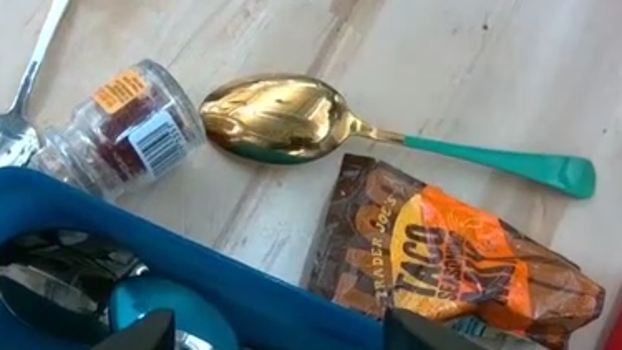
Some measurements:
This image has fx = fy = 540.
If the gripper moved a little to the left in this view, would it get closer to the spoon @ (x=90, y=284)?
yes
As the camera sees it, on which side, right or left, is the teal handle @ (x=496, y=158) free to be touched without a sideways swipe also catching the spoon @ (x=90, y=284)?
right
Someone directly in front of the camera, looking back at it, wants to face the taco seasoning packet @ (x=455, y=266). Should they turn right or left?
left
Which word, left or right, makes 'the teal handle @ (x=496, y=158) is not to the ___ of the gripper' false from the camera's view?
right
